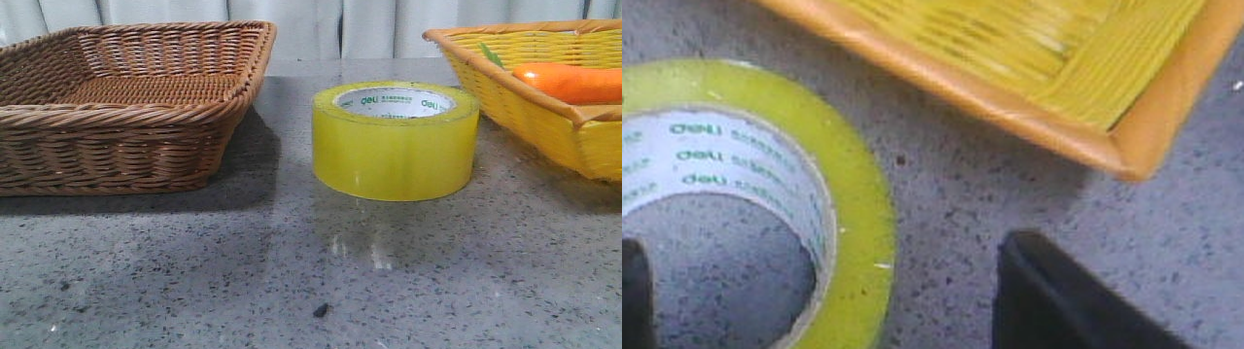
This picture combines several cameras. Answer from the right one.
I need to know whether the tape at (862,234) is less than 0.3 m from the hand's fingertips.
Yes
